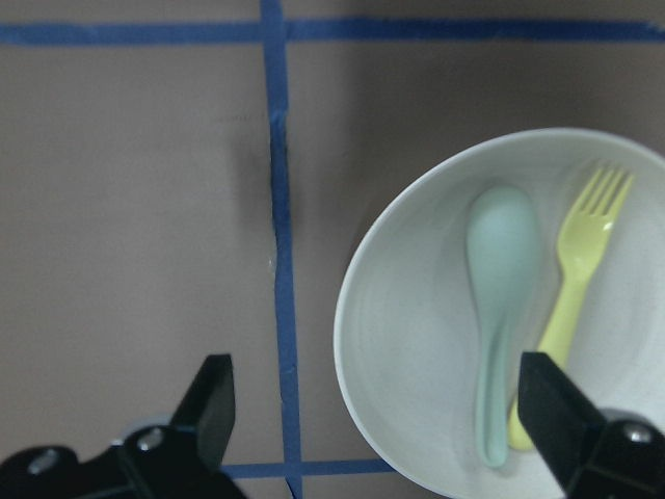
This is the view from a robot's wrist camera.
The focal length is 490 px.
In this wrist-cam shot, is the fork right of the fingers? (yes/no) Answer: yes
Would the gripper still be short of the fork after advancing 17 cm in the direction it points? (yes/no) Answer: no
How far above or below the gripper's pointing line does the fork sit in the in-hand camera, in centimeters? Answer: Roughly 3 cm up.
